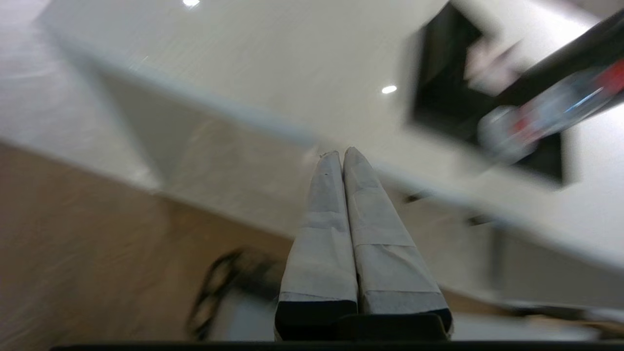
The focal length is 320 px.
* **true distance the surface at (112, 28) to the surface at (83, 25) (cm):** 3.7
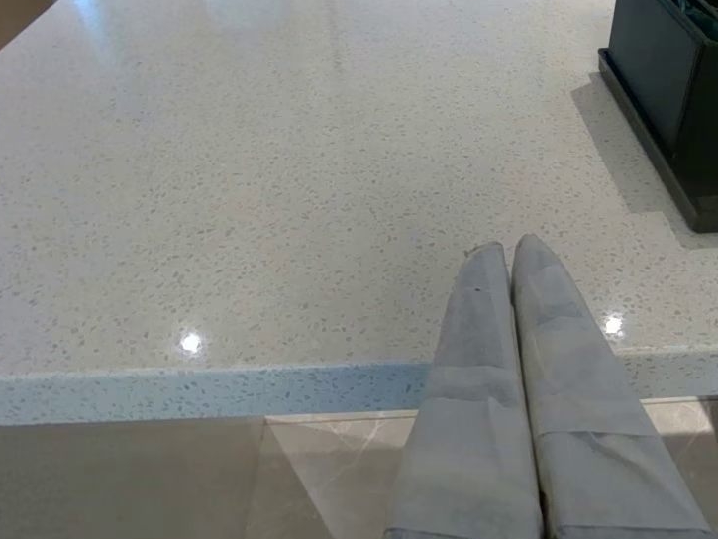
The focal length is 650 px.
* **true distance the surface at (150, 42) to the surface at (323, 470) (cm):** 84.8
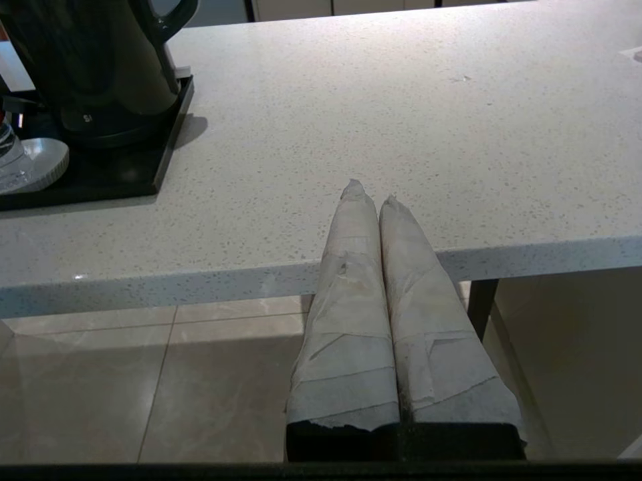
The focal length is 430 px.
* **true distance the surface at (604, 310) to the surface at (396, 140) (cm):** 55.6
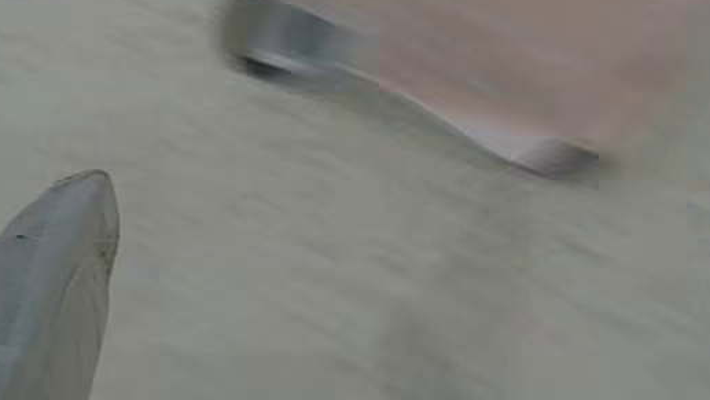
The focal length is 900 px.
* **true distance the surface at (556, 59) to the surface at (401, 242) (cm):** 5.4
